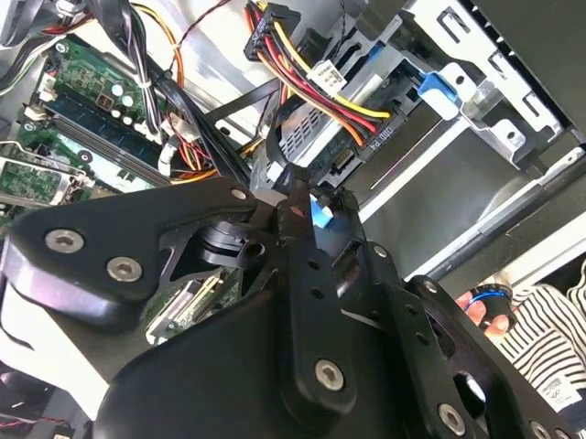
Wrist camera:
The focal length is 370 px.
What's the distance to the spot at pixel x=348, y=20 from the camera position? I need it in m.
0.241
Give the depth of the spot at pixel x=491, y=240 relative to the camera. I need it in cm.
16.5
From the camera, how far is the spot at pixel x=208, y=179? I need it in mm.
110
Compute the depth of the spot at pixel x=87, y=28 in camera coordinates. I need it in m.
0.250
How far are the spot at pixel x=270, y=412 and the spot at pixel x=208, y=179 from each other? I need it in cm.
7.0
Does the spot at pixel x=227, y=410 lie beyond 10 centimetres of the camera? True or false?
false
